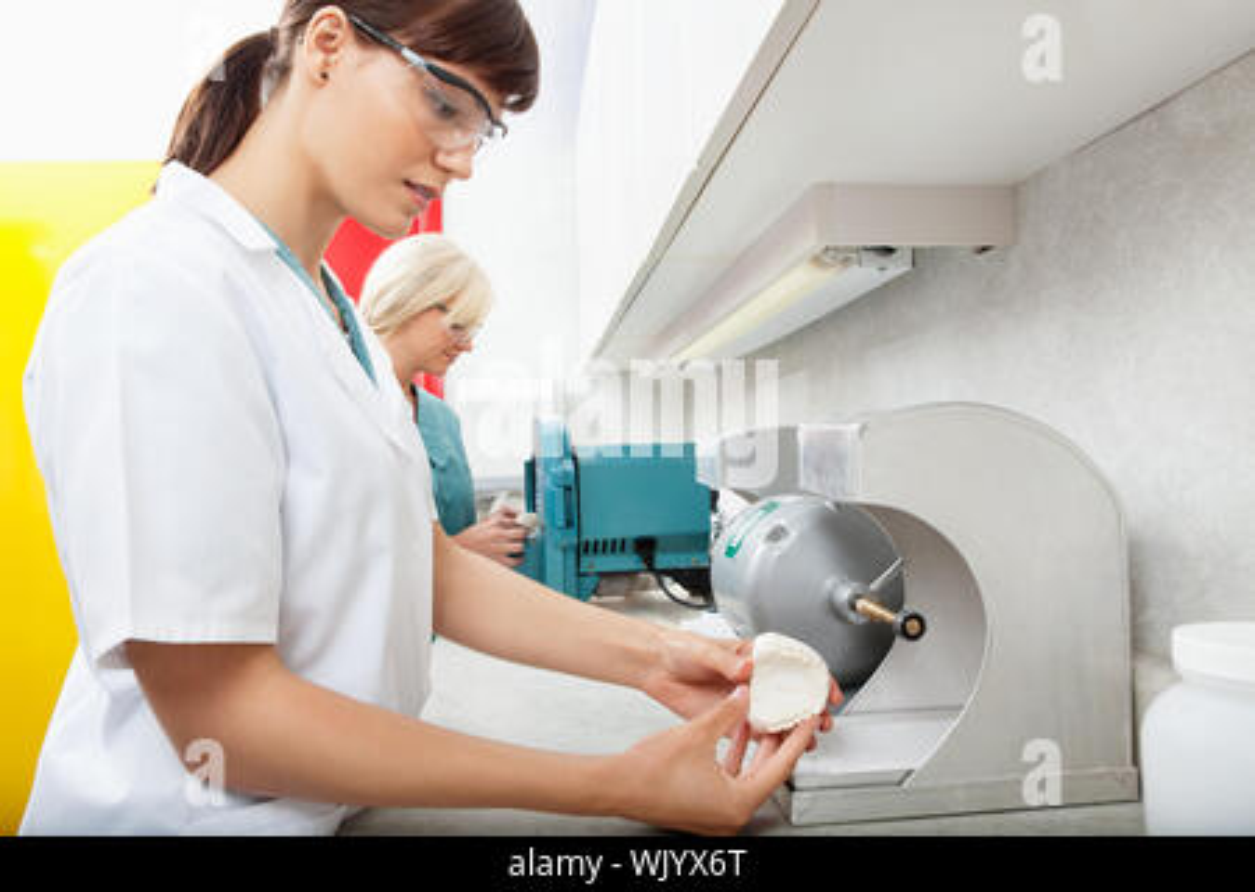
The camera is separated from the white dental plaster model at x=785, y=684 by 28.2 in.
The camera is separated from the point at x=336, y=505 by 23.4 in.
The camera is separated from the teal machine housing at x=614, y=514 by 61.9 in.
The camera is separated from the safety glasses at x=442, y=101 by 27.3 in.
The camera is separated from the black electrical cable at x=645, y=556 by 63.1 in.
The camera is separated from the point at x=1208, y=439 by 29.9 in.
